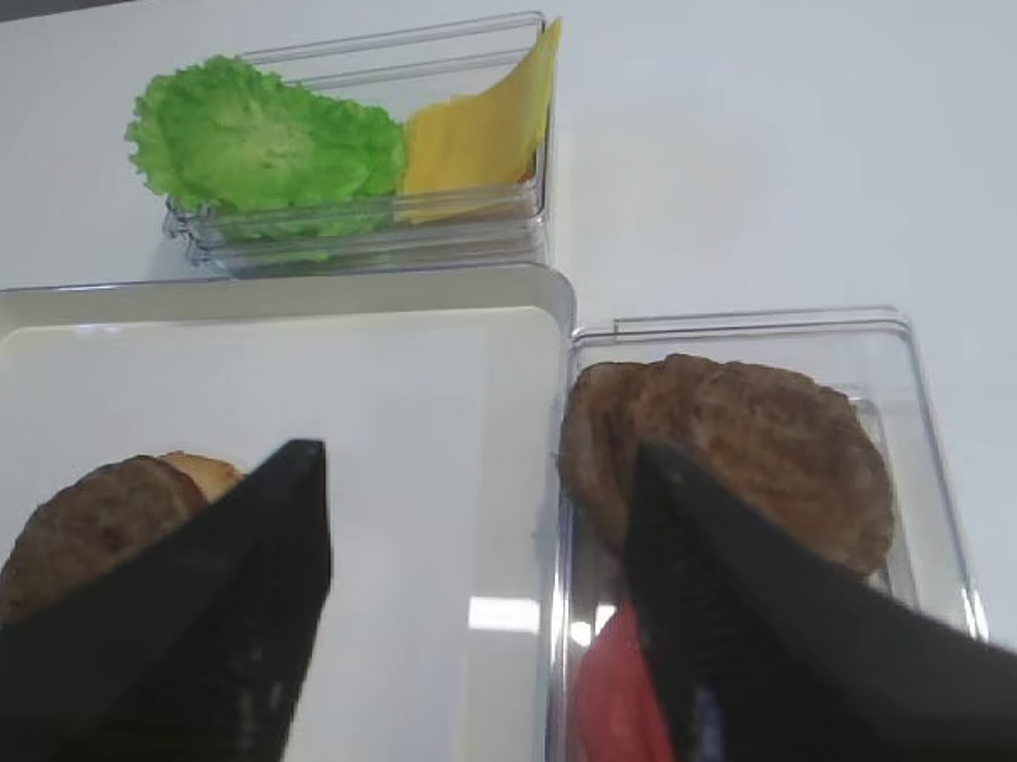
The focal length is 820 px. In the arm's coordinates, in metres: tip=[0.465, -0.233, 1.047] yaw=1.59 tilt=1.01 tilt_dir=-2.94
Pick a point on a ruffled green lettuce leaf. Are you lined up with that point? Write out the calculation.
Ruffled green lettuce leaf: at (267, 142)
Spot straight below the gripper: (632, 725)
Offset right in the picture ≈ -0.170 m
Offset up in the picture ≈ 0.303 m
Picture right, in the arm's axes = (cos(yaw), sin(yaw)) = (cos(1.59), sin(1.59)) = (-0.019, 1.000)
Picture up, in the arm's axes = (-sin(yaw), cos(yaw)) = (-1.000, -0.019)
Move = offset right × picture right + offset up × picture up = -0.170 × (-0.019, 1.000) + 0.303 × (-1.000, -0.019) = (-0.300, -0.176) m
Goal = tip + move = (0.465, -0.233) + (-0.300, -0.176) = (0.165, -0.409) m
Distance to move = √((-0.300)² + (-0.176)²) = 0.348 m
Lined up (within 0.02 m)? 0.348 ≥ 0.02, so no
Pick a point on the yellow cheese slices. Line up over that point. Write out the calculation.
Yellow cheese slices: at (486, 130)
Spot straight below the gripper: (632, 725)
Offset right in the picture ≈ -0.047 m
Offset up in the picture ≈ 0.295 m
Picture right, in the arm's axes = (cos(yaw), sin(yaw)) = (cos(1.59), sin(1.59)) = (-0.019, 1.000)
Picture up, in the arm's axes = (-sin(yaw), cos(yaw)) = (-1.000, -0.019)
Move = offset right × picture right + offset up × picture up = -0.047 × (-0.019, 1.000) + 0.295 × (-1.000, -0.019) = (-0.294, -0.053) m
Goal = tip + move = (0.465, -0.233) + (-0.294, -0.053) = (0.171, -0.286) m
Distance to move = √((-0.294)² + (-0.053)²) = 0.299 m
Already lined up (within 0.02 m)? 0.299 ≥ 0.02, so no
